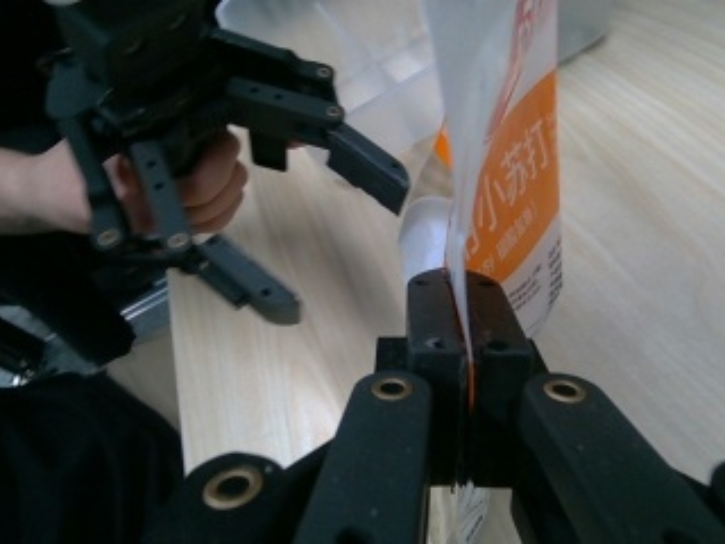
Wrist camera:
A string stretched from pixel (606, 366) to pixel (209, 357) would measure 21 cm.
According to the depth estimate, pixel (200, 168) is 24 cm from the camera.
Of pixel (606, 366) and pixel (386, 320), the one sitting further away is pixel (386, 320).
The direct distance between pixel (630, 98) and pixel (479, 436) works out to 28 cm.
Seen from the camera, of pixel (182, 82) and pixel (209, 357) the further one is pixel (209, 357).
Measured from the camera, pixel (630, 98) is 28 cm away.
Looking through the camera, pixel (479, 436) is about 8 cm away.
